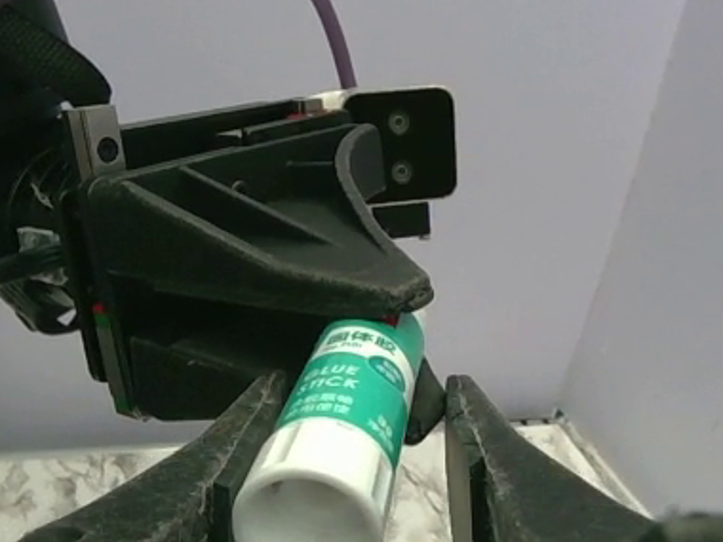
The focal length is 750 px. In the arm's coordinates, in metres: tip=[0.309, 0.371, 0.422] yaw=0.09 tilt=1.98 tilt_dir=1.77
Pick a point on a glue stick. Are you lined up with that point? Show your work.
Glue stick: pixel (309, 520)
Going straight down, the gripper lands at: (372, 394)
Error right in the image: about -0.009 m
Error up in the image: about -0.054 m
Image right, in the arm's axes = (cos(yaw), sin(yaw)) = (cos(0.09), sin(0.09)) = (0.996, 0.090)
Image up, in the arm's axes = (-sin(yaw), cos(yaw)) = (-0.090, 0.996)
Move = error right * image right + error up * image up = -0.009 * (0.996, 0.090) + (-0.054) * (-0.090, 0.996) = (-0.004, -0.055) m
Target = tip + move = (0.309, 0.371) + (-0.004, -0.055) = (0.305, 0.316) m
Distance to move = sqrt((-0.004)^2 + (-0.055)^2) = 0.055 m
Lined up (within 0.02 m)? 0.055 >= 0.02, so no
